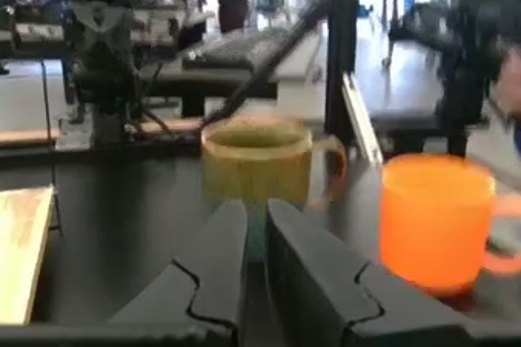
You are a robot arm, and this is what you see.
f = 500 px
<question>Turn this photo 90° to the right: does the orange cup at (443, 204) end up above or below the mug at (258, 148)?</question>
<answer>below</answer>
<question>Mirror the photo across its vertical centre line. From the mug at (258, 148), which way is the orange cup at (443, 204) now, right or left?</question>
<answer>left</answer>
